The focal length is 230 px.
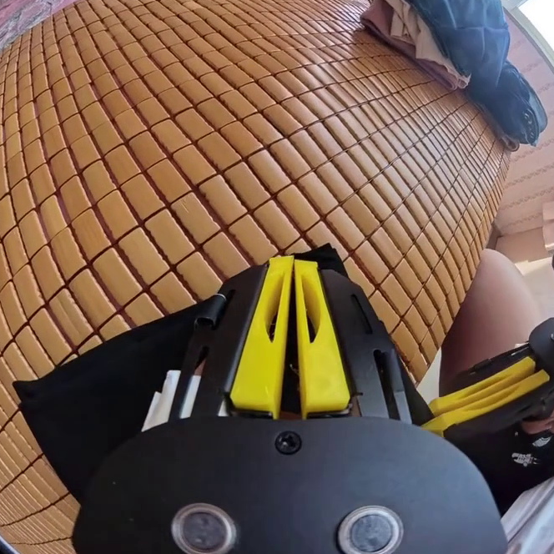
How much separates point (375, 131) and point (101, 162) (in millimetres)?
272

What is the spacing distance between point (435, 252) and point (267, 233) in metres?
0.19

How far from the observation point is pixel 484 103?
304 millimetres

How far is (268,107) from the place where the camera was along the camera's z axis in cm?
18.7

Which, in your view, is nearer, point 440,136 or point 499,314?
point 499,314

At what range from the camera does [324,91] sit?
0.21 meters

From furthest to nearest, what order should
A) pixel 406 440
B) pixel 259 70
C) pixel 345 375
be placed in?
pixel 259 70, pixel 345 375, pixel 406 440

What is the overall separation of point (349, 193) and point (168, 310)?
0.17 m

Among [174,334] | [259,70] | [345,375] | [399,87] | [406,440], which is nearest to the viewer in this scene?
[406,440]

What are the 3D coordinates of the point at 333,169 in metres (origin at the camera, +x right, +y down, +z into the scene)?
(0.050, -0.096, 0.193)

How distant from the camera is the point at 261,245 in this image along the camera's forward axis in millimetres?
168

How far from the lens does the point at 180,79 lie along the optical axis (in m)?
0.17

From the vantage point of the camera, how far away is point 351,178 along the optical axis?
19.8cm

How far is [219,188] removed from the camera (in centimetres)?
16.5

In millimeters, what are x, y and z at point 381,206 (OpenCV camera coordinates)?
(99, -66, 202)

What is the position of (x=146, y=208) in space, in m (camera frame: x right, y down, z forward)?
(-0.094, -0.047, 0.150)

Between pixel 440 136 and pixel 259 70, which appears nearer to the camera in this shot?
pixel 259 70

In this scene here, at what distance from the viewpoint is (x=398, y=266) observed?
197 mm

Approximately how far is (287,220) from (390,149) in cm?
16.0

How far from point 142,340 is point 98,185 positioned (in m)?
0.12

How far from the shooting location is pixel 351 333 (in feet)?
0.26

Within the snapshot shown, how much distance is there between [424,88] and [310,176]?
0.34m

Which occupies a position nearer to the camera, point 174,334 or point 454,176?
point 174,334
